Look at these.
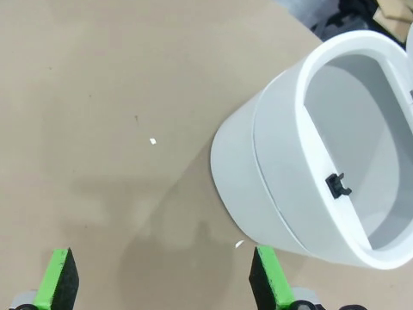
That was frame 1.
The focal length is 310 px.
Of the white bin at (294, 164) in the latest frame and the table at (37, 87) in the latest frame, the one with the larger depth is the table.
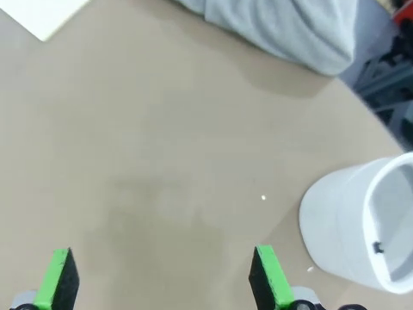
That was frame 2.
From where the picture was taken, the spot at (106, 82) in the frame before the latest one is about 25.0 cm away.
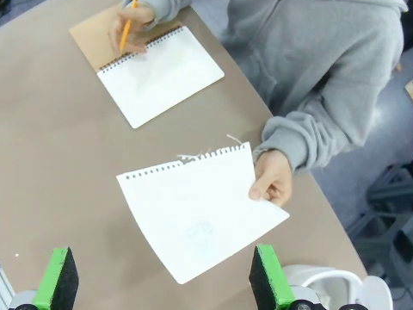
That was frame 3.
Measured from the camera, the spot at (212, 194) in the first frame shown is 25.9 cm away.
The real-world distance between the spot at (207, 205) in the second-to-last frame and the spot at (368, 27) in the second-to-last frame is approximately 177.5 cm.
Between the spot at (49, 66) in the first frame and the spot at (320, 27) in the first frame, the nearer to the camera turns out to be the spot at (49, 66) in the first frame.
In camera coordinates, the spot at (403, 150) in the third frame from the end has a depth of 20.6 cm.
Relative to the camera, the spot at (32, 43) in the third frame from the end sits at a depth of 23.6 cm.
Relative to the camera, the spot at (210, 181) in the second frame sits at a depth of 36.7 cm.
